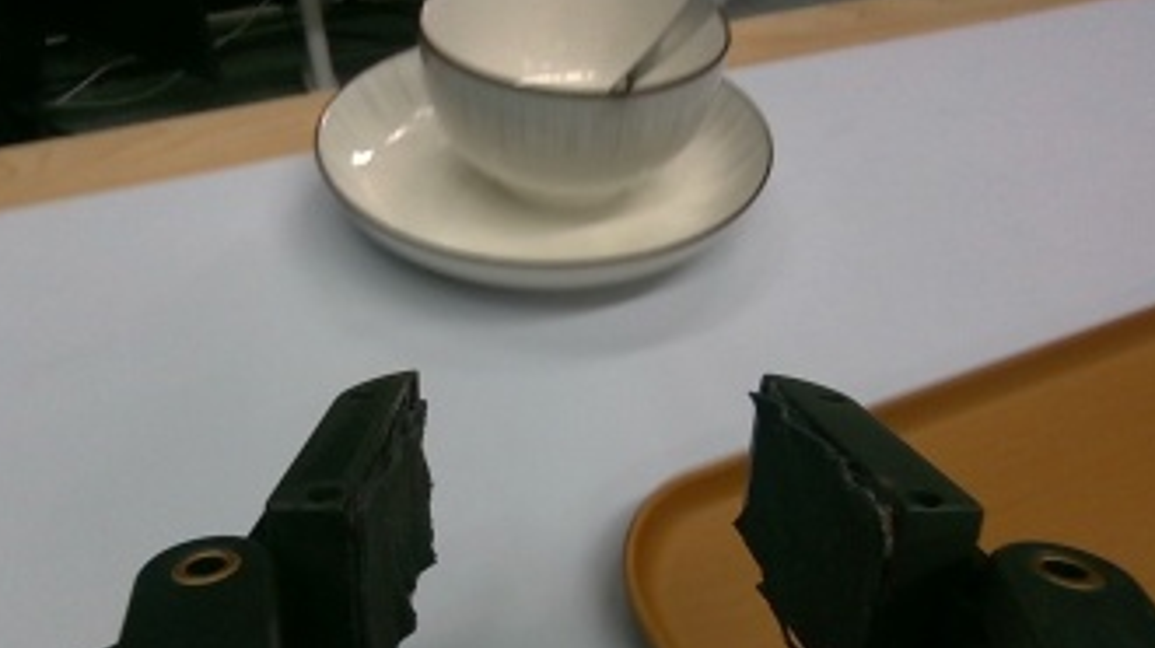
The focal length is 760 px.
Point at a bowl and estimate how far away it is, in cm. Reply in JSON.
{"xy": [530, 50], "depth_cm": 31.8}
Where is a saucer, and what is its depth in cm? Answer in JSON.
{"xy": [428, 208], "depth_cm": 30.3}
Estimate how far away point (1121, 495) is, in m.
0.223
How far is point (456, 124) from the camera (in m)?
0.269
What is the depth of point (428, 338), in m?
0.270
